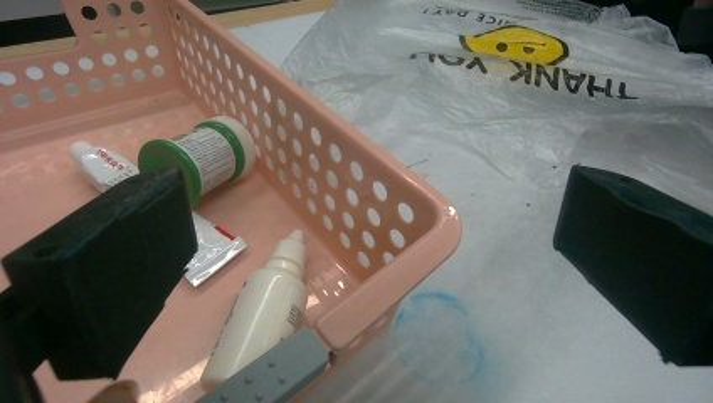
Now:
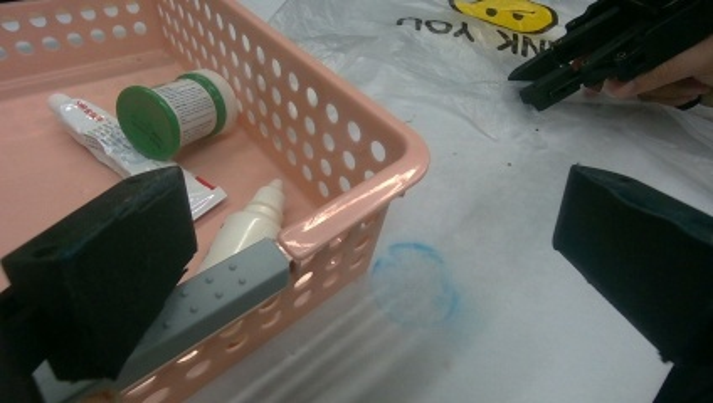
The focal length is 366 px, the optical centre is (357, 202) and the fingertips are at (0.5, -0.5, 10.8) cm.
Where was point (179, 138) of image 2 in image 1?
[199, 189]
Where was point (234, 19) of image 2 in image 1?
[255, 71]
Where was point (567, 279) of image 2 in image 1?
[596, 331]
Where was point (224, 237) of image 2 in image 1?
[247, 297]
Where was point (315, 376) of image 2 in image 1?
out of view
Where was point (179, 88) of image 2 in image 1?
[199, 138]
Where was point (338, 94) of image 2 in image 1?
[363, 154]
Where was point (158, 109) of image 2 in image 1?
[180, 162]
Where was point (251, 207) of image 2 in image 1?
[273, 262]
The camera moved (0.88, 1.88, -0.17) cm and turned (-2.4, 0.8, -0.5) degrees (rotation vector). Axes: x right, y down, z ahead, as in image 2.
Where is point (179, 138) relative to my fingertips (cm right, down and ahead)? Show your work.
Same point in image 1: (199, 189)
Lens distortion: small
With the camera's turn undone = (199, 189) rotated by (2.4, -0.8, 0.5) degrees = (193, 172)
Parallax in y = 172 - 138 = 34 px
Pixels from centre = 172 - 202 = -30 px
Depth = (focal length * move down - pixels from centre * move ahead) / parallax = (366 * 1.88 - (-30) * (-0.17)) / 34 = (688.08 - 5.1) / 34 = 682.98 / 34 = 20.1 cm
Right of the camera = (x - centre x) * depth / focal length = (179 - 357) * 20.1 / 366 = -9.8 cm
Down from the camera = (y - centre y) * depth / focal length = (138 - 202) * 20.1 / 366 = -3.5 cm
Offset = (right, down, depth) - fingertips = (-9.8, -3.5, 20.1) - (0.5, -0.5, 10.8) = (-10.3, -3.0, 9.3) cm
Is that point where the fingertips would close? no
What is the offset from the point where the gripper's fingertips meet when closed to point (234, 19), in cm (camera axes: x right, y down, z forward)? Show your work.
Same point in image 1: (255, 71)
Lens distortion: small
With the camera's turn undone = (255, 71) rotated by (2.4, -0.8, 0.5) degrees = (249, 52)
Parallax in y = 52 - 19 = 33 px
Pixels from centre = 52 - 202 = -150 px
Depth = (focal length * move down - pixels from centre * move ahead) / parallax = (366 * 1.88 - (-150) * (-0.17)) / 33 = (688.08 - 25.5) / 33 = 662.58 / 33 = 20.1 cm
Right of the camera = (x - centre x) * depth / focal length = (234 - 357) * 20.1 / 366 = -6.8 cm
Down from the camera = (y - centre y) * depth / focal length = (19 - 202) * 20.1 / 366 = -10.1 cm
Offset = (right, down, depth) - fingertips = (-6.8, -10.1, 20.1) - (0.5, -0.5, 10.8) = (-7.3, -9.6, 9.3) cm
Is that point where the fingertips would close? no
